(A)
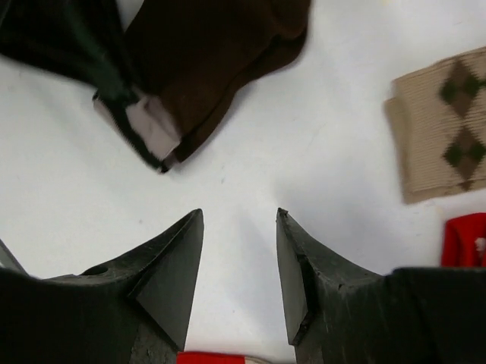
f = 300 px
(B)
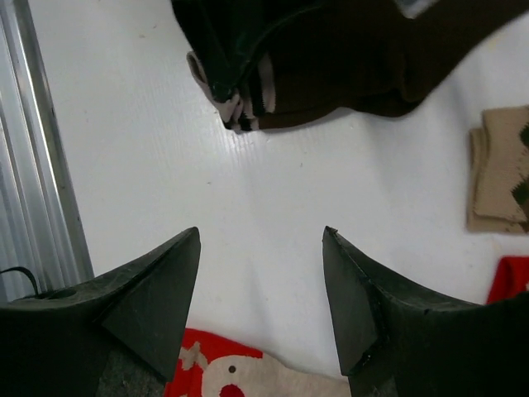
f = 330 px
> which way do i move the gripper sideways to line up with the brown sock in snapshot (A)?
Right.
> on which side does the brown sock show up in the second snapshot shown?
Right.
